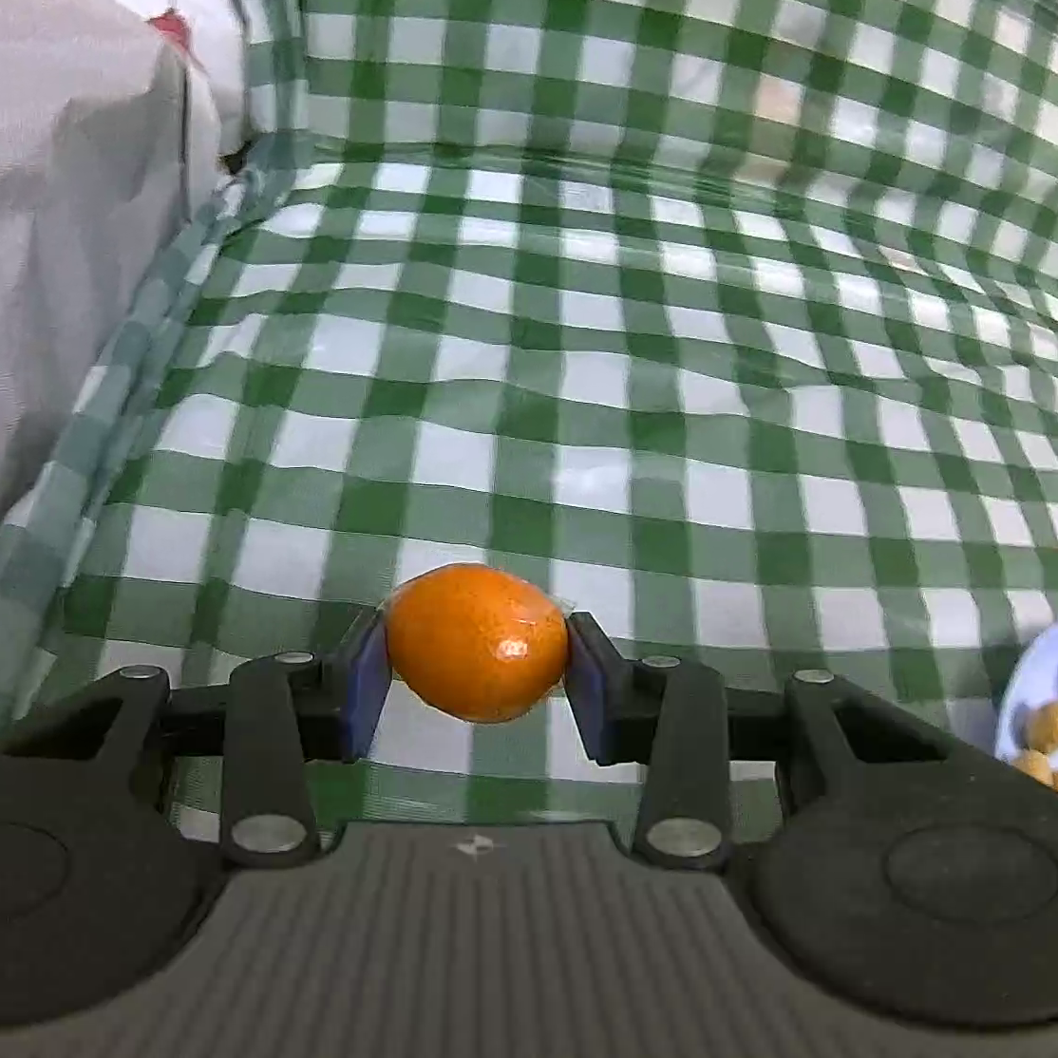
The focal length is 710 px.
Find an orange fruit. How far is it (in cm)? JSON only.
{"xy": [476, 639], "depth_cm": 13.2}
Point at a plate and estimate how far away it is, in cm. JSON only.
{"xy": [1046, 674], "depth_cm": 25.1}
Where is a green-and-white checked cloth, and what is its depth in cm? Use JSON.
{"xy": [749, 241], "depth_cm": 44.4}
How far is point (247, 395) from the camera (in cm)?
31.5
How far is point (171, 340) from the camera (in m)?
0.330
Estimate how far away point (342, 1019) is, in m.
0.038
